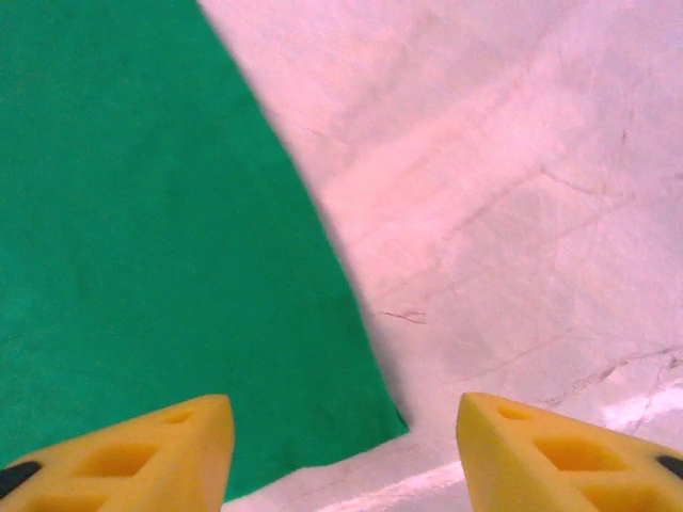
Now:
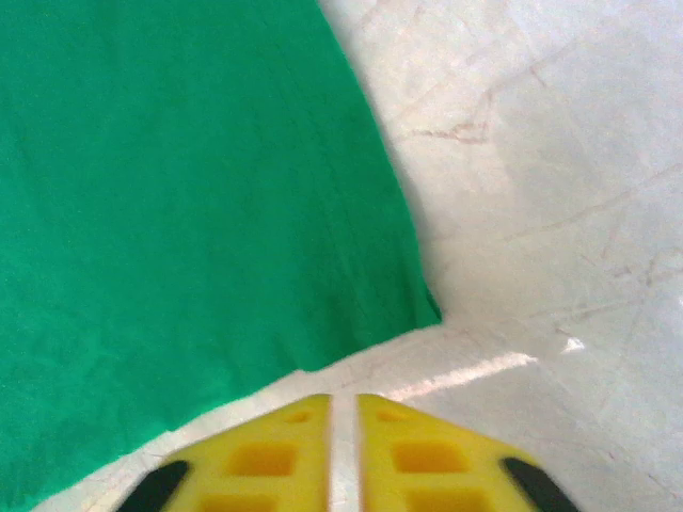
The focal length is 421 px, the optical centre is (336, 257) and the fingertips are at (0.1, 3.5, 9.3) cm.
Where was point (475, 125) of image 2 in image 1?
[418, 312]
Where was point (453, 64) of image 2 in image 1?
[405, 276]
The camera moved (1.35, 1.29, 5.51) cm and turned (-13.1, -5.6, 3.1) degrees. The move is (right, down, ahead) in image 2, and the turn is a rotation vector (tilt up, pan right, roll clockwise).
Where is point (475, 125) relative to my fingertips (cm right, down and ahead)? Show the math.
Match in image 1: (418, 312)
Lens distortion: small
Without the rotation = (418, 312) rotated by (13.1, 5.6, -3.1) degrees = (462, 210)
Disparity in y = 210 - 125 = 85 px
Pixels from centre = 210 - 257 = -47 px
Depth = (focal length * move down - pixels from centre * move ahead) / disparity = (421 * 1.29 - (-47) * 5.51) / 85 = (543.09 - (-258.97)) / 85 = 802.06 / 85 = 9.4 cm
Right of the camera = (x - centre x) * depth / focal length = (475 - 336) * 9.4 / 421 = 3.1 cm
Down from the camera = (y - centre y) * depth / focal length = (125 - 257) * 9.4 / 421 = -2.9 cm
From the fingertips = (right, down, depth) - fingertips = (3.1, -2.9, 9.4) - (0.1, 3.5, 9.3) = (3.0, -6.4, 0.1) cm
Between the fingers? no
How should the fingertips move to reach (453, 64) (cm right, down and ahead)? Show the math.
Match in image 1: (405, 276)
Lens distortion: small
Without the rotation = (405, 276) rotated by (13.1, 5.6, -3.1) degrees = (448, 173)
Disparity in y = 173 - 64 = 109 px
Pixels from centre = 173 - 257 = -84 px
Depth = (focal length * move down - pixels from centre * move ahead) / disparity = (421 * 1.29 - (-84) * 5.51) / 109 = (543.09 - (-462.84)) / 109 = 1005.93 / 109 = 9.2 cm
Right of the camera = (x - centre x) * depth / focal length = (453 - 336) * 9.2 / 421 = 2.6 cm
Down from the camera = (y - centre y) * depth / focal length = (64 - 257) * 9.2 / 421 = -4.2 cm
From the fingertips = (right, down, depth) - fingertips = (2.6, -4.2, 9.2) - (0.1, 3.5, 9.3) = (2.5, -7.7, -0.1) cm
Between the fingers? no
